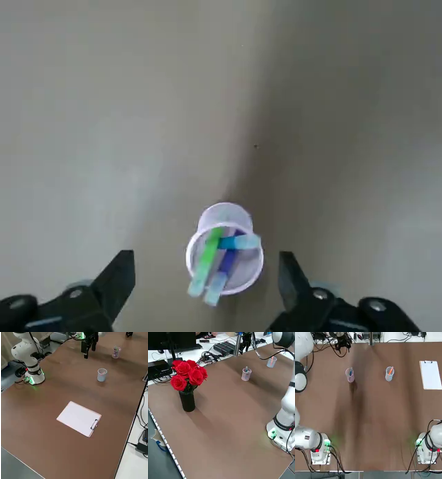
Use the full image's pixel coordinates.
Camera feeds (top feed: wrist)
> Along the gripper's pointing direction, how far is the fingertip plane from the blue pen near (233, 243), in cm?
15.6
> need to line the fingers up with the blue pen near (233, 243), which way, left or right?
right
